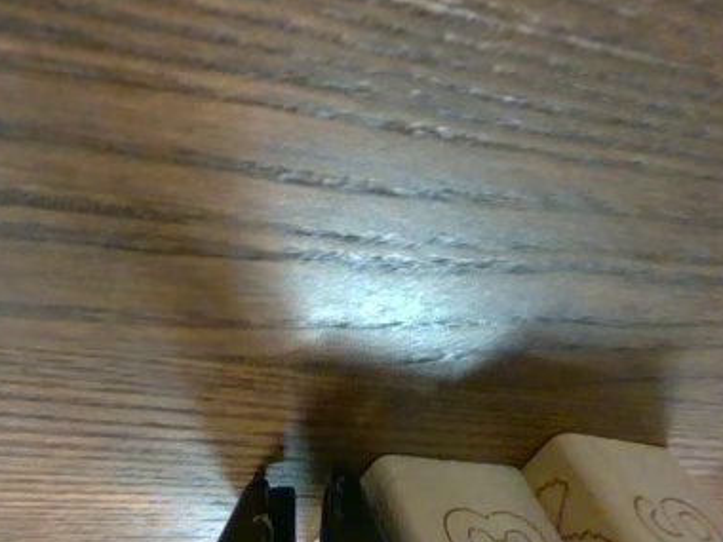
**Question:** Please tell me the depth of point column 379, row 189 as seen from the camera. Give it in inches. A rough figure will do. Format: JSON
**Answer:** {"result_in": 3}

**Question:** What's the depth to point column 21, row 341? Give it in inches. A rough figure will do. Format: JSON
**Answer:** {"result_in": 3}

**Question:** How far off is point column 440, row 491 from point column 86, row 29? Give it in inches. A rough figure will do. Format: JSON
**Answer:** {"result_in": 3}

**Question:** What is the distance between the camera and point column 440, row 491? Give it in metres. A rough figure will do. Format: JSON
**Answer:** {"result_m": 0.10}

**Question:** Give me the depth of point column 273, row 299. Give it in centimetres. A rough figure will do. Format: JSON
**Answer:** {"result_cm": 7}

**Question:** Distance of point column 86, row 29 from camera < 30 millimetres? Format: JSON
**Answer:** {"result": false}

